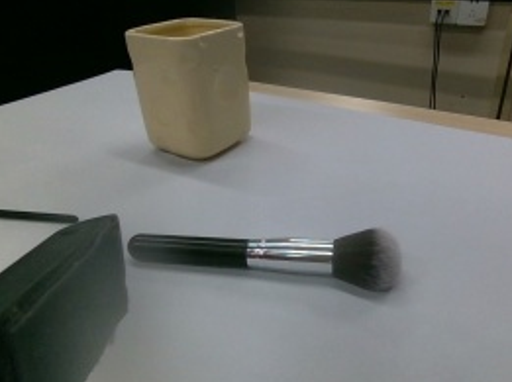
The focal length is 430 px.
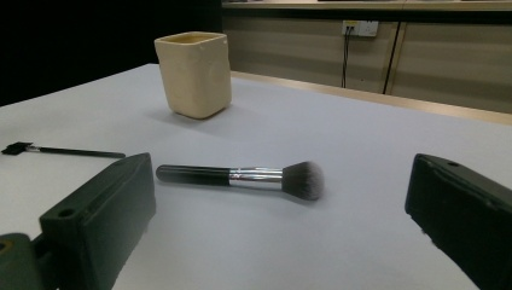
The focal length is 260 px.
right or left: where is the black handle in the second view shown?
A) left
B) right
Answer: A) left
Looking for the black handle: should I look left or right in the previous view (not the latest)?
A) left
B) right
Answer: A) left
